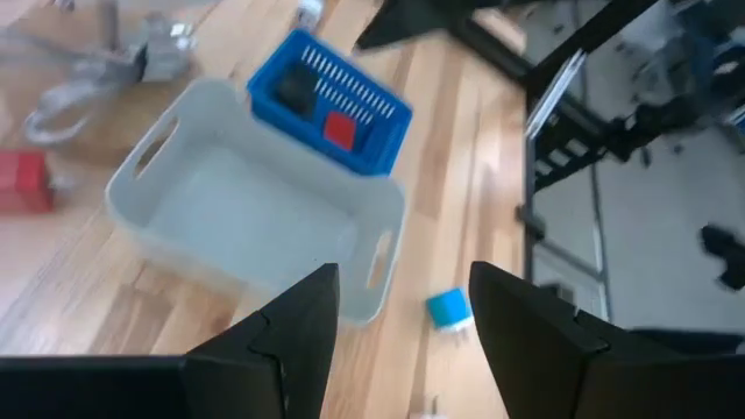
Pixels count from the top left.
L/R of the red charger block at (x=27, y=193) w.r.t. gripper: Left
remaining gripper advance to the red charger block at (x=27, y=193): 13.3 centimetres
